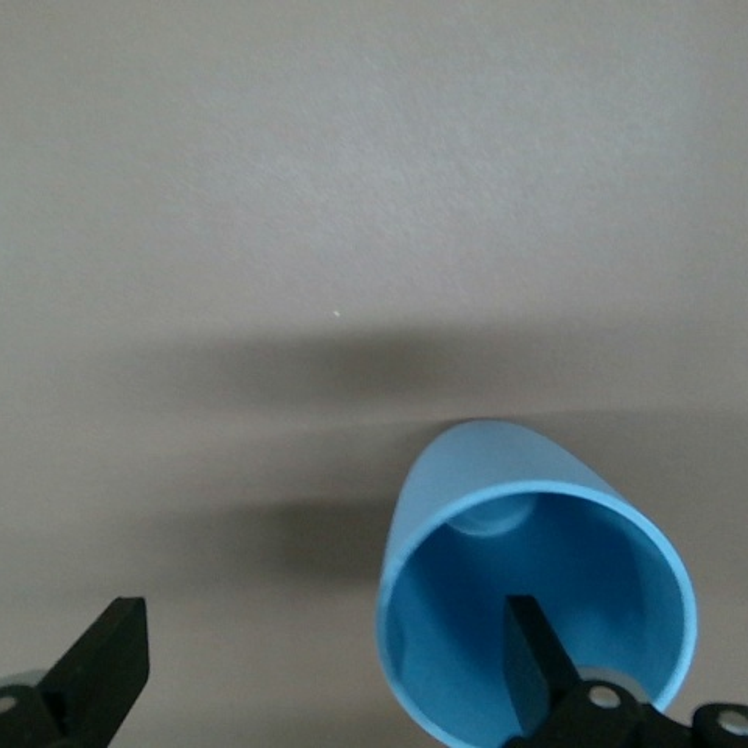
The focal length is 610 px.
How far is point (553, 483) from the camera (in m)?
0.158
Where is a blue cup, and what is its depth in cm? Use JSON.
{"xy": [504, 515], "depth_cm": 25.6}
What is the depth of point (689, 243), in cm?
22.4
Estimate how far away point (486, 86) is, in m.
0.215
